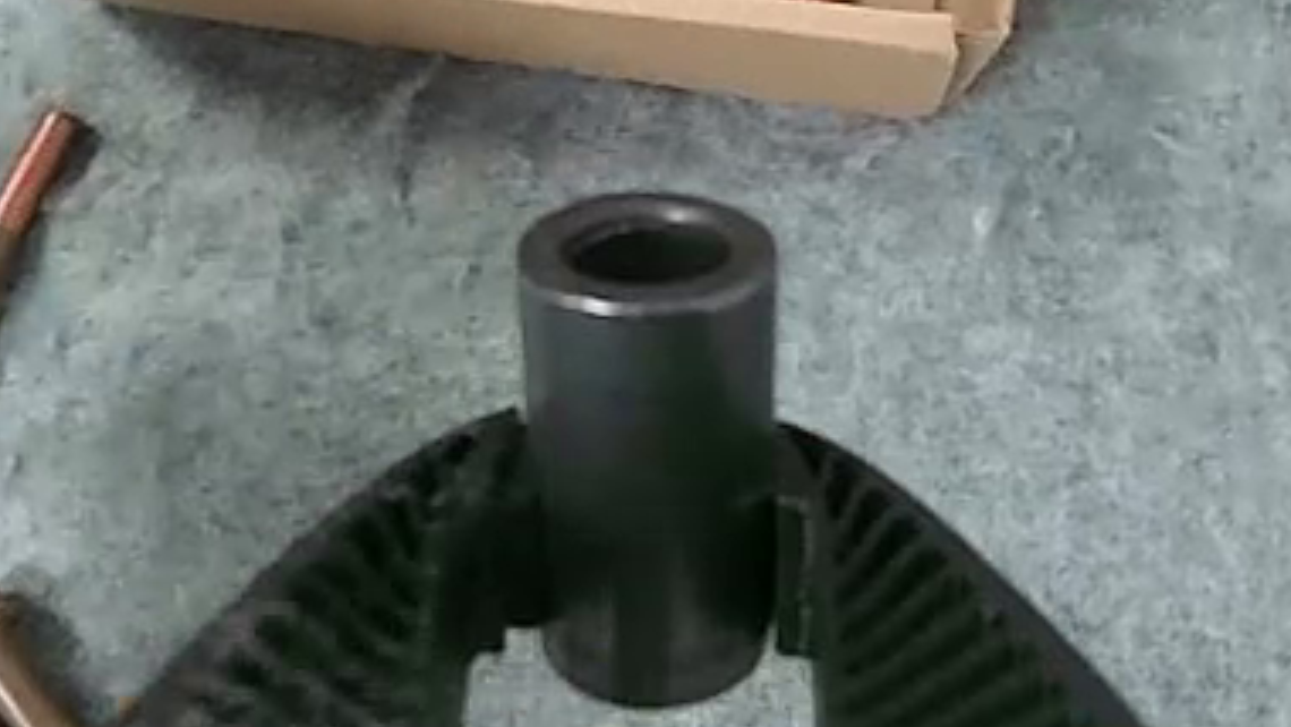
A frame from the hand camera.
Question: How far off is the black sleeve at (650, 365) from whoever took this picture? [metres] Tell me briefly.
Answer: The black sleeve at (650, 365) appears at a camera distance of 0.118 m.

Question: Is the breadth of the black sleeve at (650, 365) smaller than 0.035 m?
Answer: Yes.

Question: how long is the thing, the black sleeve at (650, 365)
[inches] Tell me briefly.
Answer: The longest measurement of the black sleeve at (650, 365) is around 1.8 in.

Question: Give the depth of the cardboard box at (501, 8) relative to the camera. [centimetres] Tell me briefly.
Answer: The cardboard box at (501, 8) sits 26.5 cm from the camera.

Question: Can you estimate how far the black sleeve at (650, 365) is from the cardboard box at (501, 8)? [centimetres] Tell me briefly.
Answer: Straight-line distance, the cardboard box at (501, 8) to the black sleeve at (650, 365): 15.9 cm.

